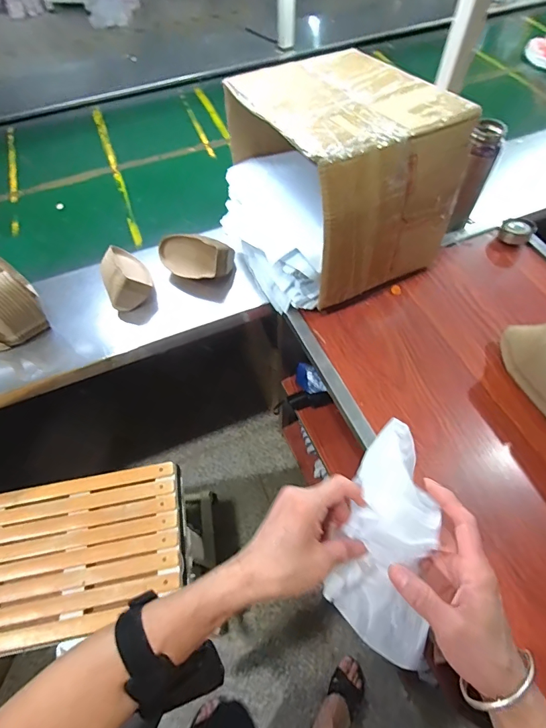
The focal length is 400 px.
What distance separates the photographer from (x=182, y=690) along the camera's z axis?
0.34 metres

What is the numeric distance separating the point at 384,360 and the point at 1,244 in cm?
97.4

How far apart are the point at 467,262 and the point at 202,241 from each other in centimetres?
56.0

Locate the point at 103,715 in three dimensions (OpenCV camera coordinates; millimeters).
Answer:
(-122, 253, 284)

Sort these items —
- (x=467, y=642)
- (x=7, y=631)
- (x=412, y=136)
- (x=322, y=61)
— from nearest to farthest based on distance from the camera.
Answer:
(x=467, y=642)
(x=412, y=136)
(x=7, y=631)
(x=322, y=61)

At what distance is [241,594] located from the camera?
1.037 feet

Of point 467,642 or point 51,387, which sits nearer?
point 467,642

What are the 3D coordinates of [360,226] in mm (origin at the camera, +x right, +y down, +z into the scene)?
(137, -216, 619)

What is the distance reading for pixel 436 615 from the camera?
29.8 cm

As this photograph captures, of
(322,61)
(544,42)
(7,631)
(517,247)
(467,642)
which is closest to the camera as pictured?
(467,642)

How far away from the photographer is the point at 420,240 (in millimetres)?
731

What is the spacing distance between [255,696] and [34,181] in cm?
154.1

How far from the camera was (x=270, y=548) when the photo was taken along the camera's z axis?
0.33 metres

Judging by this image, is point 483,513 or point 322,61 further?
point 322,61

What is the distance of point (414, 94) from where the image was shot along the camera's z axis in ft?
2.11

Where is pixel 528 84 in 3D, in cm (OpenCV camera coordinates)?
(88.9, -97.0, 137.5)

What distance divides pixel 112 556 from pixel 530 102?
6.180 ft

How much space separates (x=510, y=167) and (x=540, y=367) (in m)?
0.93

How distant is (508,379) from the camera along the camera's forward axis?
2.291 feet

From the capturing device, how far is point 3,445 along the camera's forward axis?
58.38 inches

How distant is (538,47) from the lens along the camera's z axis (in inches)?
52.40

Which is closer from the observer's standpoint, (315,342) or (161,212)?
(315,342)

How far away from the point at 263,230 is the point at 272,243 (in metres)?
0.03
